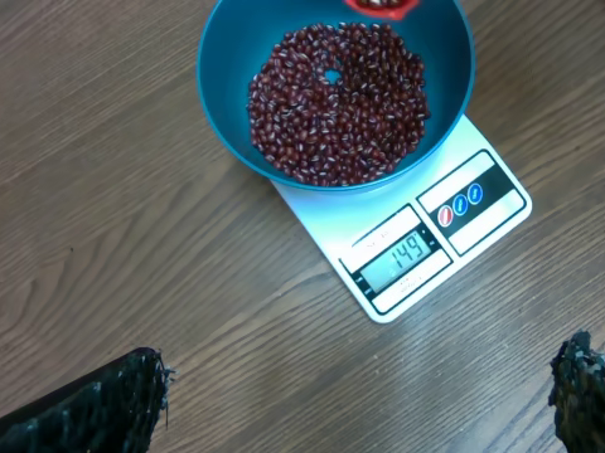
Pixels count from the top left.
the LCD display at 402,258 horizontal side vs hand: right
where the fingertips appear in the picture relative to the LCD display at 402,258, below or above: below
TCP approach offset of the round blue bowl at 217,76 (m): 0.205
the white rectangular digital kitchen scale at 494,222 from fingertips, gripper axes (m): right by 0.100 / down by 0.060 / forward by 0.209
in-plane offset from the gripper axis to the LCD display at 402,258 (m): right by 0.029 / down by 0.082
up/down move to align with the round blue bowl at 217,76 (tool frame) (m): up by 0.045
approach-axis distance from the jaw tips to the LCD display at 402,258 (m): 0.192
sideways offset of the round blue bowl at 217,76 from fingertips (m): left by 0.093
